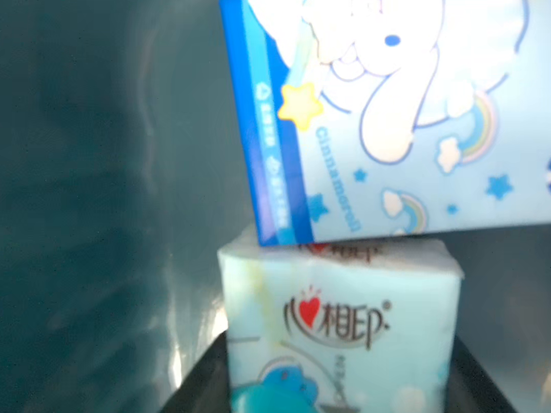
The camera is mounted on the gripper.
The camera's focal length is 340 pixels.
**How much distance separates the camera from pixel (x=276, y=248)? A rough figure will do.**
about 3 inches

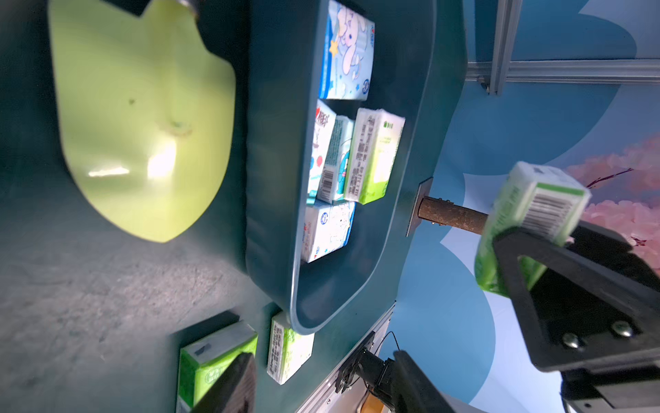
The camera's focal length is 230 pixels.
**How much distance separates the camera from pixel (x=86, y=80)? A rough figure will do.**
about 3 inches

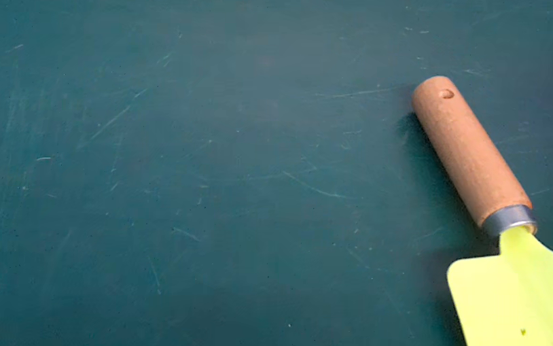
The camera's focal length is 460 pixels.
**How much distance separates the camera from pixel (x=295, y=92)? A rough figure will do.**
about 10 inches

